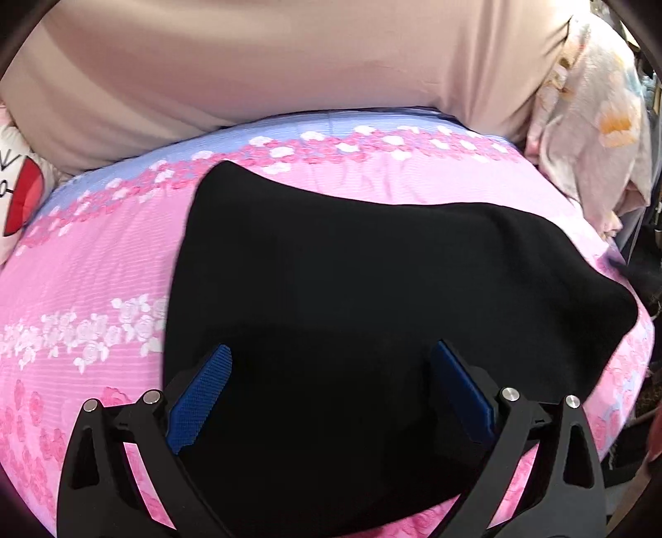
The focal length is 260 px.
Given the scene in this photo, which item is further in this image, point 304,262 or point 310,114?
point 310,114

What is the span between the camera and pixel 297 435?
10.3 centimetres

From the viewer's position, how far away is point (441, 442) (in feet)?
0.306

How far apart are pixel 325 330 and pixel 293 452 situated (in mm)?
66

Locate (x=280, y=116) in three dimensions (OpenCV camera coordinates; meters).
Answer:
(-0.098, -0.304, 0.437)

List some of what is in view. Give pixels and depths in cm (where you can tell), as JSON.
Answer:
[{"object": "pink flowered bedspread", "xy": [83, 269]}, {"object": "pale flowered cloth", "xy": [592, 124]}, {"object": "black pants", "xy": [352, 298], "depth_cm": 14.0}, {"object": "white cartoon pillow", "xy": [17, 186]}]

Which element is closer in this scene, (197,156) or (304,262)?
(304,262)

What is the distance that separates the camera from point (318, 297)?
139 millimetres

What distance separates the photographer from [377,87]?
1.288 ft

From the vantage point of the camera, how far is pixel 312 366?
12.1 cm

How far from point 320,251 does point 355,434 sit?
0.104 metres

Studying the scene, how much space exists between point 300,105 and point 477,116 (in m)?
0.416

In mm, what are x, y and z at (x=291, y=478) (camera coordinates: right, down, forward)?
(-18, 99, 90)

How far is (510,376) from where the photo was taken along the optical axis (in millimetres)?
113

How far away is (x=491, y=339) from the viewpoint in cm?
12.7

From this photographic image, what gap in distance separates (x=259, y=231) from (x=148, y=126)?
0.436 m

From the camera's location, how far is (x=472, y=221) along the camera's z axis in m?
0.172

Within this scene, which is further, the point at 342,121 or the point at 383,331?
the point at 342,121
